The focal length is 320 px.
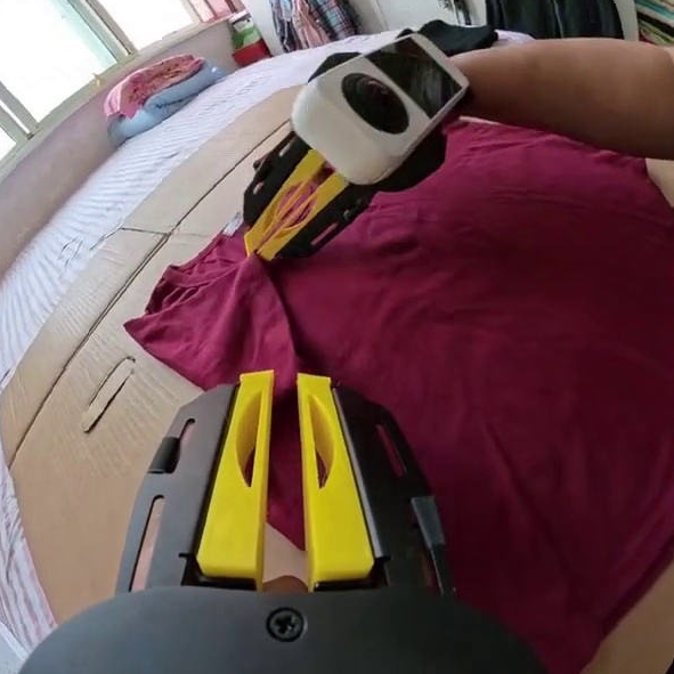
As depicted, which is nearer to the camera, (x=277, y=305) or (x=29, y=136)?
(x=277, y=305)

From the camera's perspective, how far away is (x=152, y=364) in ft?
1.563

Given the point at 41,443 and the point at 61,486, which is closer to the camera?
the point at 61,486

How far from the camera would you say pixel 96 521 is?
33.5cm

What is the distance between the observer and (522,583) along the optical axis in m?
0.192

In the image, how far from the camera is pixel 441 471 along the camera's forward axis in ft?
0.876

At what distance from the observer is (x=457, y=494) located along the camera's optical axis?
25.2 centimetres

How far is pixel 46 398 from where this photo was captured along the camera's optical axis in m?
0.549

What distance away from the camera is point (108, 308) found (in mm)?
638

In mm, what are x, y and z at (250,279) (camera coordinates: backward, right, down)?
(-478, -130, -90)

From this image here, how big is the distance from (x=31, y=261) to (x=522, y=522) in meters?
2.534

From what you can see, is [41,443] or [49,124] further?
[49,124]

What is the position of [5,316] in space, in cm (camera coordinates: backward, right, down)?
(-113.5, -177.7, -18.2)

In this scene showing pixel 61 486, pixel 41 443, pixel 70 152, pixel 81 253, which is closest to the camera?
pixel 61 486

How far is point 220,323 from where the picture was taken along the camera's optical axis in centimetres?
44.4

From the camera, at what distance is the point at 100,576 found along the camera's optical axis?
0.929 ft

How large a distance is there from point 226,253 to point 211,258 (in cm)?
3.6

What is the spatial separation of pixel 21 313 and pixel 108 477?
1362 mm

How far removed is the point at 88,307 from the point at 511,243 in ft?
3.035

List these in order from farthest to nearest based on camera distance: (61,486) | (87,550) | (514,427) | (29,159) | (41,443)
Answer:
(29,159) > (41,443) > (61,486) > (87,550) > (514,427)

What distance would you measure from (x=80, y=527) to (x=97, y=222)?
1.414 meters

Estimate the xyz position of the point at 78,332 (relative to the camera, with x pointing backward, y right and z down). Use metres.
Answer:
(-0.639, -0.646, -0.030)

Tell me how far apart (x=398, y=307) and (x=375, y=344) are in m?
0.055
